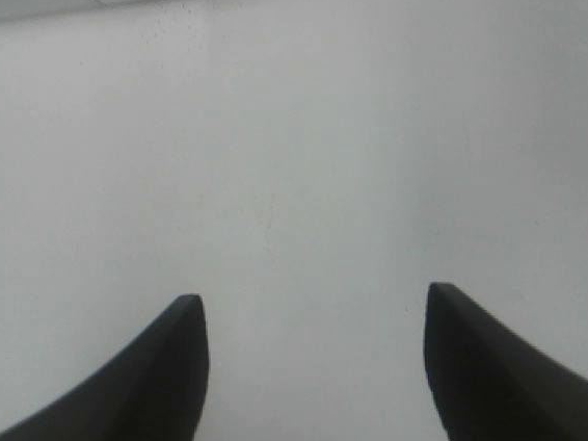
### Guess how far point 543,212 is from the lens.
29cm.

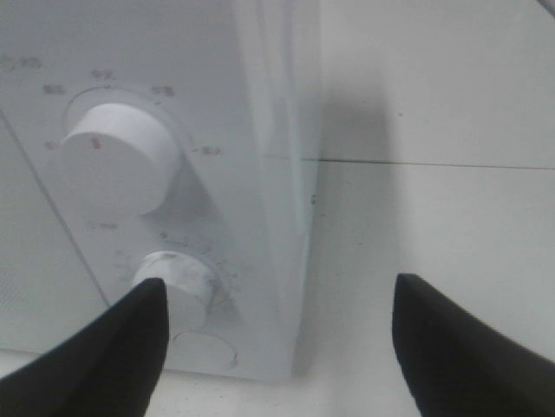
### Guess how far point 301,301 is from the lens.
29cm.

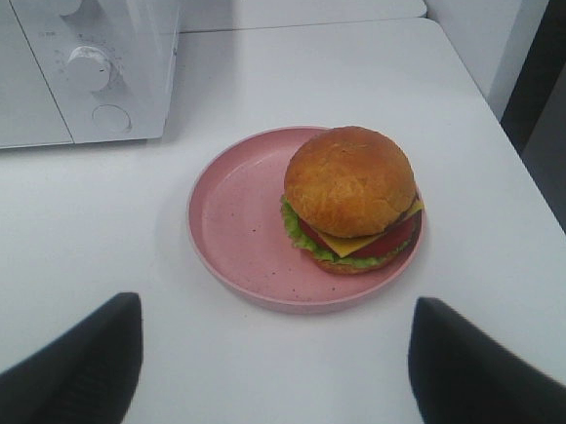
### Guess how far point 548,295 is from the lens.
39cm.

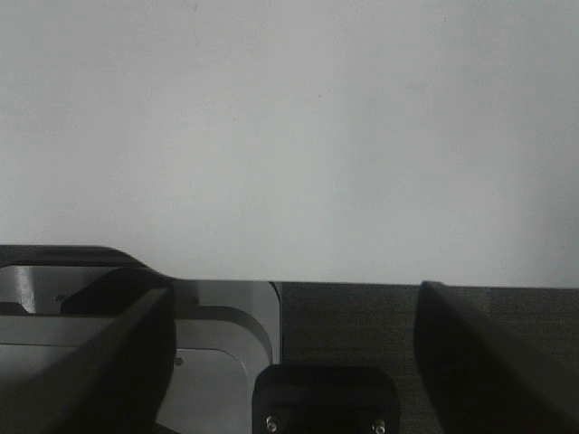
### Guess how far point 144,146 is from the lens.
30cm.

